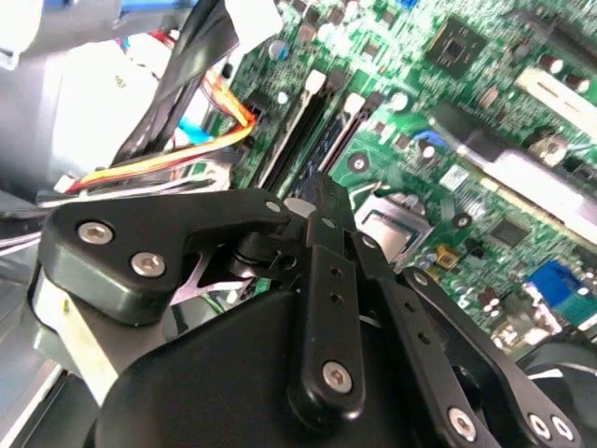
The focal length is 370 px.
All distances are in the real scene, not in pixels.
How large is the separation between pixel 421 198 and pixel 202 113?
133 mm

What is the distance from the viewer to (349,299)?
8.8cm

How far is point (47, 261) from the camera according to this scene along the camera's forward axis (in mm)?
71

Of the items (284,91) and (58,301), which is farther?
(284,91)

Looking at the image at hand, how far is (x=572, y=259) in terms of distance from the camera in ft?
0.764

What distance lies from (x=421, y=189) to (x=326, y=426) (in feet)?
0.574

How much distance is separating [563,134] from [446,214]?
2.82 inches

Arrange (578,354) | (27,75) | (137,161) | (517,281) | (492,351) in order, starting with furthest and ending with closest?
(517,281) → (27,75) → (578,354) → (137,161) → (492,351)

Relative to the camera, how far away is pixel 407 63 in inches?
7.05

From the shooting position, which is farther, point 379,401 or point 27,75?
point 27,75

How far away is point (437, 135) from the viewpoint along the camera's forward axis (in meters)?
0.179

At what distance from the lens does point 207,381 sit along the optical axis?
0.061 m

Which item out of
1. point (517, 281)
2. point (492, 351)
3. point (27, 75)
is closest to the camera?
point (492, 351)

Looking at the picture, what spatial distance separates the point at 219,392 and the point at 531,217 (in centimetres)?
22.4

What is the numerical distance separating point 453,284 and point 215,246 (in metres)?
0.198

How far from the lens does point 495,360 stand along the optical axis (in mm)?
98

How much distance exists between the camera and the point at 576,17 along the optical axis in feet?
0.539

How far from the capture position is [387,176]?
0.694 ft

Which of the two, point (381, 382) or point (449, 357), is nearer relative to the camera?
point (381, 382)

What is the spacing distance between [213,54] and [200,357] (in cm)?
9.4

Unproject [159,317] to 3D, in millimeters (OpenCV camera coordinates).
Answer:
(-28, 20, 76)

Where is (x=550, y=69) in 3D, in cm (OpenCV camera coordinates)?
(11.7, -7.0, 16.8)

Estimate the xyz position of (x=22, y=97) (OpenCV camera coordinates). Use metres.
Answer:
(-0.161, -0.072, 0.214)
